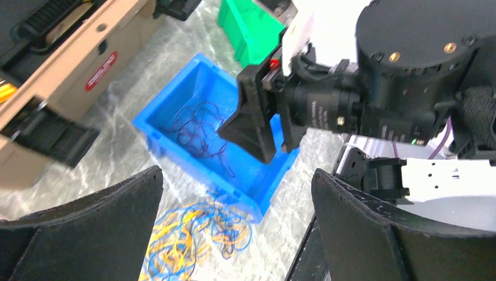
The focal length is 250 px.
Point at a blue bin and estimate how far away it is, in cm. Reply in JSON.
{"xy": [202, 85], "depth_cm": 44.4}
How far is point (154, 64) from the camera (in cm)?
48.6
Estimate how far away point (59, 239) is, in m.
0.07
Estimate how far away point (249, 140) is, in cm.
26.7
